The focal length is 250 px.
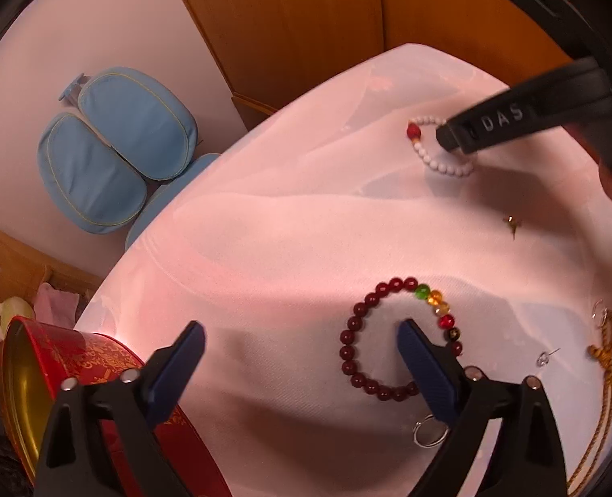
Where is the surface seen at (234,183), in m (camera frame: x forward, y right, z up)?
(0.171, -0.052, 0.047)

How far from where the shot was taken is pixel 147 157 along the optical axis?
53.6 cm

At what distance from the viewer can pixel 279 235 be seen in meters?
0.148

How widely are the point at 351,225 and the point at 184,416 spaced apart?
0.157 meters

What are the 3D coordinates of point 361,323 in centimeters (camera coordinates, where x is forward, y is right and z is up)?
(11.9, 2.8, -3.8)

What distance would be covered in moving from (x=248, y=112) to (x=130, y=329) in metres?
0.989

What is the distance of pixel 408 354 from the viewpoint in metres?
0.096

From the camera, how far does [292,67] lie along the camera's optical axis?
20.17 inches

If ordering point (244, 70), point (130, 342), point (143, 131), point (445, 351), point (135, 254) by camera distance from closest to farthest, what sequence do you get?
1. point (445, 351)
2. point (130, 342)
3. point (135, 254)
4. point (143, 131)
5. point (244, 70)

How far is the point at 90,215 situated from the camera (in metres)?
0.461

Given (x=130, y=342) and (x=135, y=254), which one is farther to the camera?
(x=135, y=254)

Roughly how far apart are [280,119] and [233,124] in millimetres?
1016

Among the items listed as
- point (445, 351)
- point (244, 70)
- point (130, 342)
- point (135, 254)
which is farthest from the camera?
point (244, 70)

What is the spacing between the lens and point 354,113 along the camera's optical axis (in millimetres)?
176

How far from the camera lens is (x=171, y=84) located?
0.677 m

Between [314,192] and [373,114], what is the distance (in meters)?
0.089

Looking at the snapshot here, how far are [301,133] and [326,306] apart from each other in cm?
13.0

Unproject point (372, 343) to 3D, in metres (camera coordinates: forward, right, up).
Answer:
(0.115, 0.034, -0.048)

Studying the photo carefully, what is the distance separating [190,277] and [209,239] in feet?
0.095

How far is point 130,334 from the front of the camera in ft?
0.471

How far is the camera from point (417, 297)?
0.388ft

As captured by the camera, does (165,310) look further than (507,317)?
Yes
